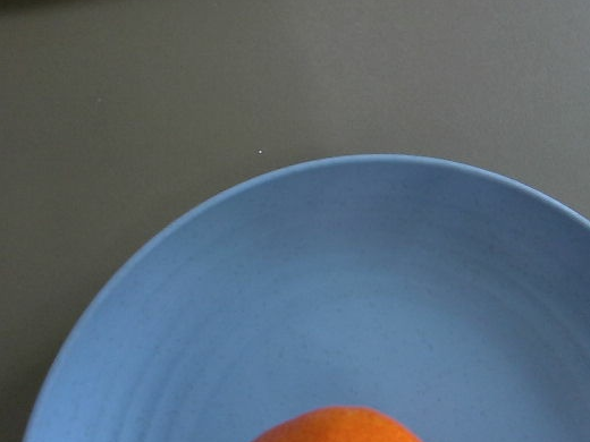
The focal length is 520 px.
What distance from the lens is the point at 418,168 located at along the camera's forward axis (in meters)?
0.181

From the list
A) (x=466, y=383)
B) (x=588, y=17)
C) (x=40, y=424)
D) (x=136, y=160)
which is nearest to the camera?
(x=40, y=424)

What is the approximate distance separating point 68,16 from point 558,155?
0.693 feet

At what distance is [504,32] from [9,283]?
0.225 meters

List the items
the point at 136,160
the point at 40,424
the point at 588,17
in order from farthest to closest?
the point at 588,17 > the point at 136,160 > the point at 40,424

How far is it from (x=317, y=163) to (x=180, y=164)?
61 millimetres

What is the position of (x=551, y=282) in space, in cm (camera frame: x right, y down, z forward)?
(9.1, 2.2, 18.7)

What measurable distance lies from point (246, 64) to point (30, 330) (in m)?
0.135

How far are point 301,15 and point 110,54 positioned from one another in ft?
0.268

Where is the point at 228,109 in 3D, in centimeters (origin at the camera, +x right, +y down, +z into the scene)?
(-2.7, -4.6, 21.5)

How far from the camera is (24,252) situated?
20.0cm

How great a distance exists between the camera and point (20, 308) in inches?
7.67

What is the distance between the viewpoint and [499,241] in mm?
188

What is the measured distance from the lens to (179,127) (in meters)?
0.213

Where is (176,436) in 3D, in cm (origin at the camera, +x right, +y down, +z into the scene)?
(-4.1, 7.5, 17.9)

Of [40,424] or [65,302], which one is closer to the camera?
[40,424]

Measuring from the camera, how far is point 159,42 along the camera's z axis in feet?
0.725

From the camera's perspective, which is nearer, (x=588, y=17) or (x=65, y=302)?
(x=65, y=302)

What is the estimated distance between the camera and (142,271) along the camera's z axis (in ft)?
0.556

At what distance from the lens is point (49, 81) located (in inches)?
8.49

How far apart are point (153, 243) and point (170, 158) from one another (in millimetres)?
52

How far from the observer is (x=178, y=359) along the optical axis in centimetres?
18.0

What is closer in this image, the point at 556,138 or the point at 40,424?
the point at 40,424
